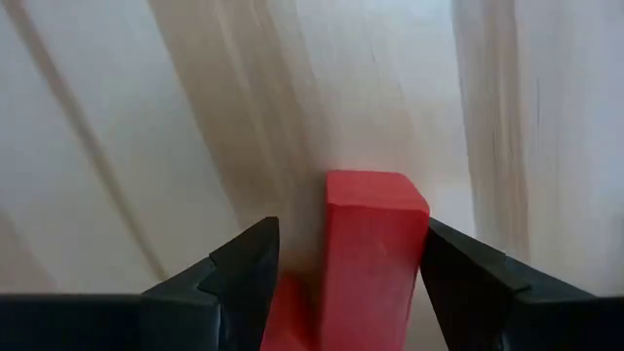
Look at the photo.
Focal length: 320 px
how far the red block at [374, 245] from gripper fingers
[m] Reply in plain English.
Around 0.020 meters to the red block at [374, 245].
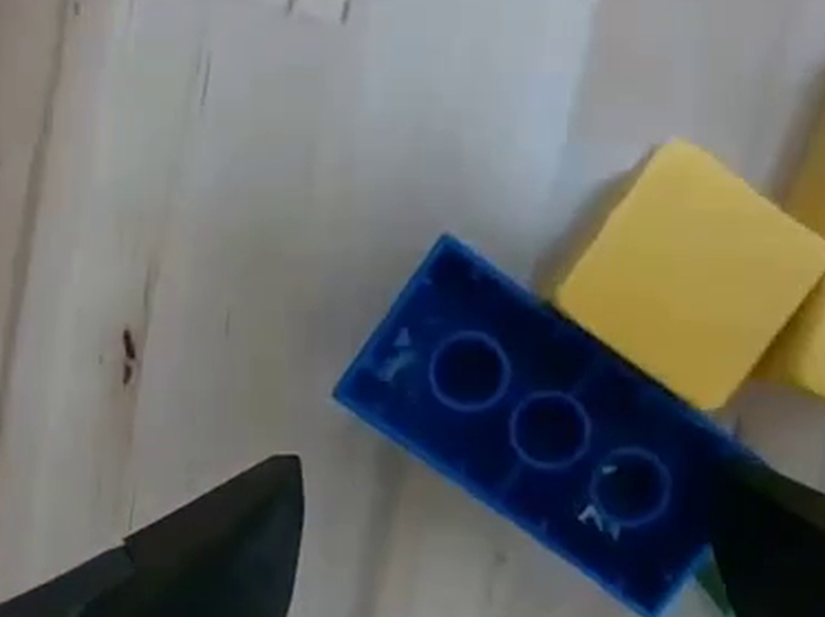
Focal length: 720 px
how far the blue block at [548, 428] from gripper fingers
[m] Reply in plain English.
Around 0.012 meters to the blue block at [548, 428].
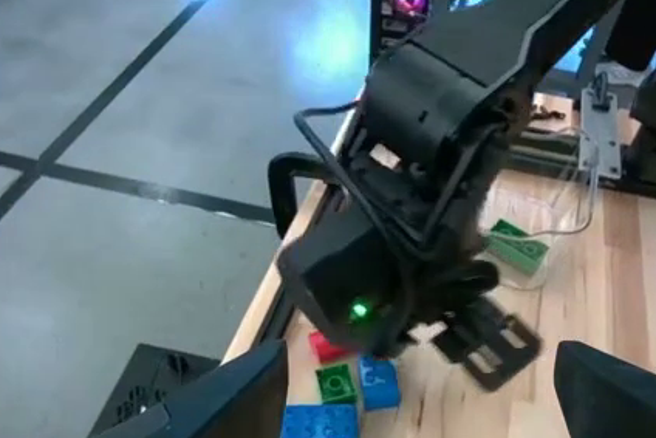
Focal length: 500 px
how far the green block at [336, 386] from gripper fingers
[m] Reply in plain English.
Around 0.350 meters to the green block at [336, 386].
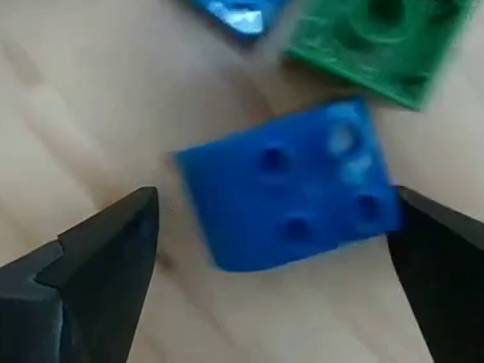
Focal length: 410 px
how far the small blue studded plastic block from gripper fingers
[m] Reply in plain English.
Around 0.024 meters to the small blue studded plastic block.
